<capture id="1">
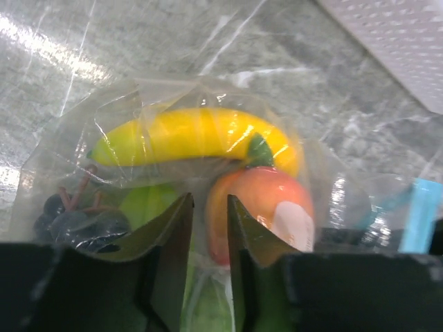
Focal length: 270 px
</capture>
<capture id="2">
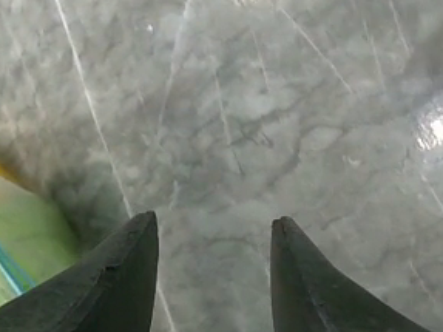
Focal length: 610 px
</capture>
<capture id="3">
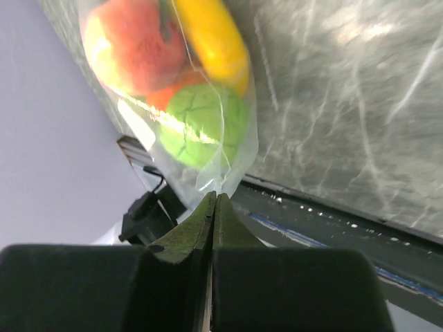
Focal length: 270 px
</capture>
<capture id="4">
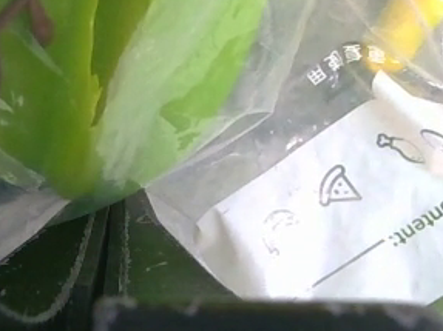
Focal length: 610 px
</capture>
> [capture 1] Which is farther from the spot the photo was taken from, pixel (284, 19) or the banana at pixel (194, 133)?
Pixel (284, 19) sits farther back.
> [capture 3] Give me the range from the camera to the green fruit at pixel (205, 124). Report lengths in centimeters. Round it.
It's 19 centimetres away.
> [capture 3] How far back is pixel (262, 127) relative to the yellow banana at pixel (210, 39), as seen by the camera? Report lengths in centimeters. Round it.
About 10 centimetres.
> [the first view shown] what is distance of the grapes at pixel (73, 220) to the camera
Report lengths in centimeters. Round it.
Close to 16 centimetres.
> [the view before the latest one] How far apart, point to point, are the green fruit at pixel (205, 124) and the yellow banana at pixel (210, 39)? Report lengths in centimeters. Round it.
approx 6 centimetres
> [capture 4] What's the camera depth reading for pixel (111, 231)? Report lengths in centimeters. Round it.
I'd say 10 centimetres.
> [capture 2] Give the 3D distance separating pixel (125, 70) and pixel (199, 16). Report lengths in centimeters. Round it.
It comes to 5 centimetres.
